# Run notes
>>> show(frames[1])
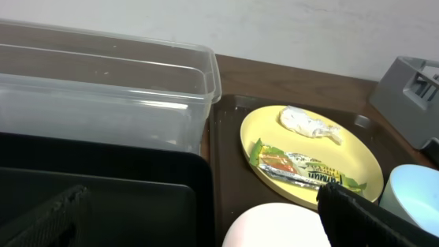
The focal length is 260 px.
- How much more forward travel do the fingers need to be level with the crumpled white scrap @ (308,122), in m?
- about 0.264 m
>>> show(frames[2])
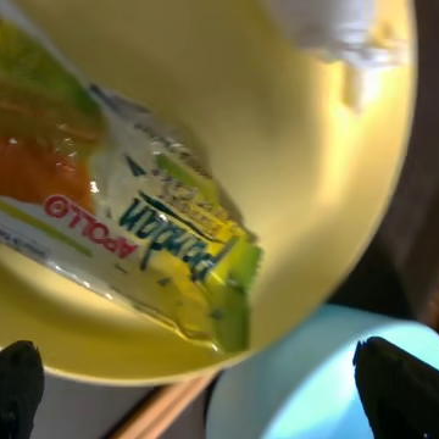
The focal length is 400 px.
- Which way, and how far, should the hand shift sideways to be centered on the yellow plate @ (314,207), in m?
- right 0.051 m
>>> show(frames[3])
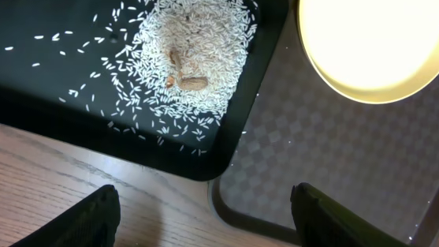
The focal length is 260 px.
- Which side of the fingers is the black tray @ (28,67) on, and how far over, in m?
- left 0.156 m
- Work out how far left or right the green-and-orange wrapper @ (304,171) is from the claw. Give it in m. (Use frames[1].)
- right 0.124 m
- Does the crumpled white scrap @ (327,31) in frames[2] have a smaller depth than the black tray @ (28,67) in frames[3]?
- yes
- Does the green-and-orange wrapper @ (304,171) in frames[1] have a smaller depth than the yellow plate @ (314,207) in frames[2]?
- no
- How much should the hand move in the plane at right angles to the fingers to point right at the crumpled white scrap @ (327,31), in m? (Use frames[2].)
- right 0.047 m, up 0.071 m
